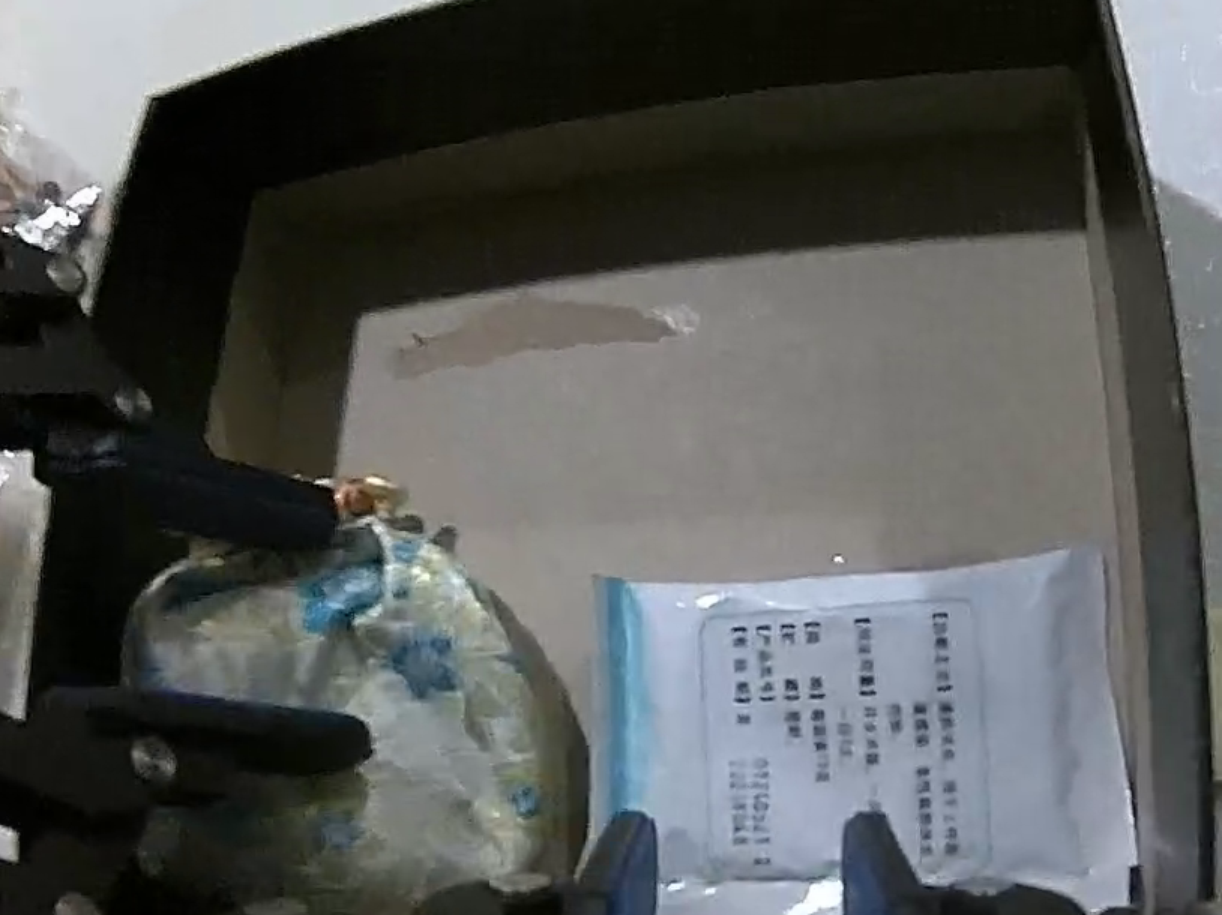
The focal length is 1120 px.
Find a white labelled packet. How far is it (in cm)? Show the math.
Position in the image: (951, 702)
Edges: (592, 764), (1119, 730)
Apparent size = √((1119 − 592)² + (764 − 730)²) = 528 px
True size ≈ 9.7 cm
Distance = focal length × true size ÷ apparent size = 1120 × 9.7 ÷ 528 = 20.6 cm
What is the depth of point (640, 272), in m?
0.238
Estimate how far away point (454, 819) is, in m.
0.195
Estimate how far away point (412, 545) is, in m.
0.202
